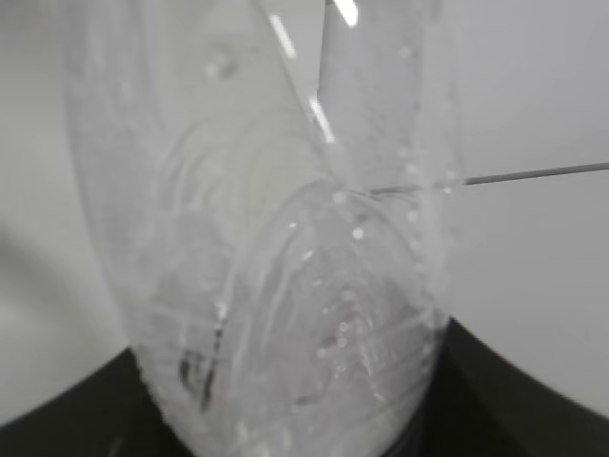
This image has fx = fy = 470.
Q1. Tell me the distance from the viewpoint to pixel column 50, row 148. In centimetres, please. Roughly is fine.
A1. 25cm, roughly.

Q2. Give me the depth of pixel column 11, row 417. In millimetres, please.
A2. Somewhere near 206mm.

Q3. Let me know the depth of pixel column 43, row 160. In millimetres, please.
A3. 242mm, roughly.

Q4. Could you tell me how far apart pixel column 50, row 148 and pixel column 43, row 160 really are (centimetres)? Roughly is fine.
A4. I'd say 1cm.

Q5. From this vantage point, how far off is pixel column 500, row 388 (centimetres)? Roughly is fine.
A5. 7cm from the camera.

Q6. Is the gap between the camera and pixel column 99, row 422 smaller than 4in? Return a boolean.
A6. true

